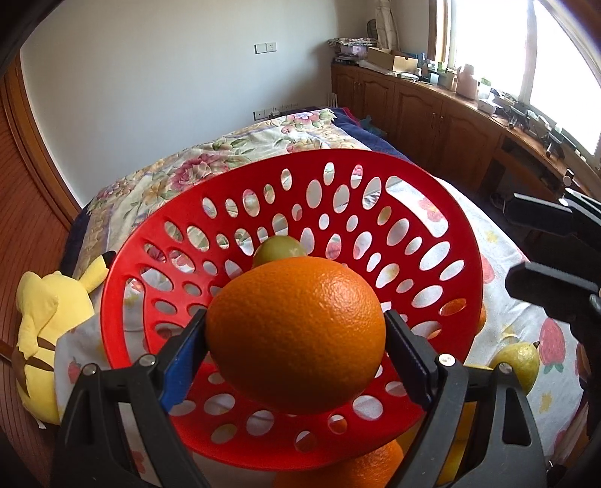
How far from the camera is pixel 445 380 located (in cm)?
5.6

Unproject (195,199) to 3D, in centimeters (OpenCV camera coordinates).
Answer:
(-9.2, -4.4, 18.9)

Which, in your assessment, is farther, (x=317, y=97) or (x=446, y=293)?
(x=317, y=97)

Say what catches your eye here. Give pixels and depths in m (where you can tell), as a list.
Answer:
- red perforated basket (376, 195): 0.208 m
- yellow plush toy (41, 330)

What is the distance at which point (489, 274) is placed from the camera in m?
0.208

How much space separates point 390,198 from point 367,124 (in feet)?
5.445

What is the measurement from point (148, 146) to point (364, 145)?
1630 mm

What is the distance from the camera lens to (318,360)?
0.072 meters

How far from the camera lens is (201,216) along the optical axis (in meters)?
0.196

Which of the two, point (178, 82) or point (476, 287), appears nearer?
point (476, 287)

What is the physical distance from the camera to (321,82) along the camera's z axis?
1.676 metres

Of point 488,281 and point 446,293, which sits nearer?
point 446,293

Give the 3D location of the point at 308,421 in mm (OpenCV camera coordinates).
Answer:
(6, 96, 102)

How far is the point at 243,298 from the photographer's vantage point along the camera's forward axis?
0.280 ft

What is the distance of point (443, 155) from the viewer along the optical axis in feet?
3.641

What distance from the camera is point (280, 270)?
93 millimetres

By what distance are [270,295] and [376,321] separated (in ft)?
0.142

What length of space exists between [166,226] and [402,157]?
38.40 inches
